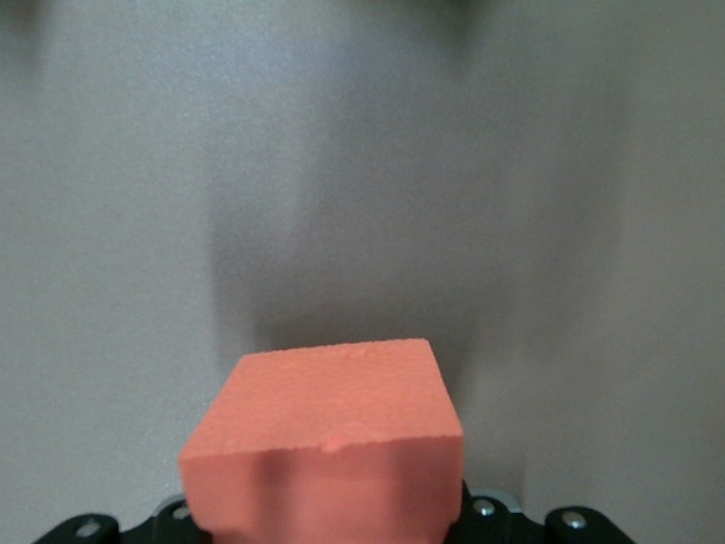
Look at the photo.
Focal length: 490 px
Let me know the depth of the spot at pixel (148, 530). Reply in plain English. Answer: Estimated at 11.3cm.
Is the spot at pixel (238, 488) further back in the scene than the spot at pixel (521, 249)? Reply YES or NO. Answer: NO
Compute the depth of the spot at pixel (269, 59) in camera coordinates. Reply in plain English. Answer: Its depth is about 16.3cm.
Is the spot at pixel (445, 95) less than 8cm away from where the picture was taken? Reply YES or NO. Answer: NO
